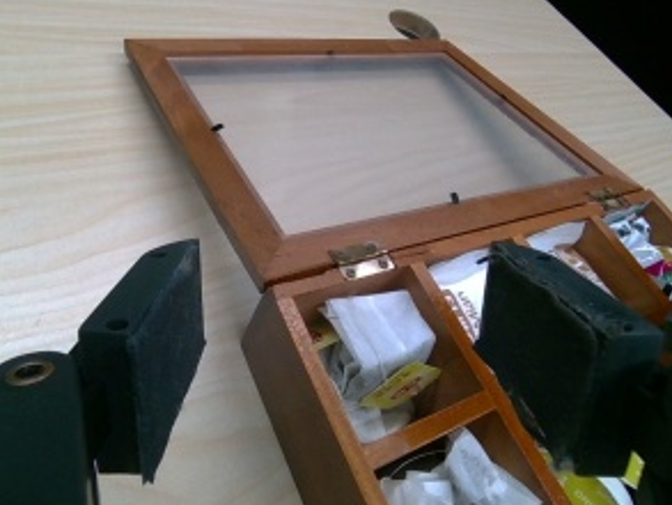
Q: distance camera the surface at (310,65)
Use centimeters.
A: 34.7
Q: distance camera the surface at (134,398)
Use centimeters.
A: 6.6
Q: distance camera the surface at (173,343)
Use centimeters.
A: 7.9
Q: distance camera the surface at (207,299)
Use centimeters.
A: 22.2
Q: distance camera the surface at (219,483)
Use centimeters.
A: 18.2
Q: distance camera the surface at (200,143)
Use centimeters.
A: 22.9
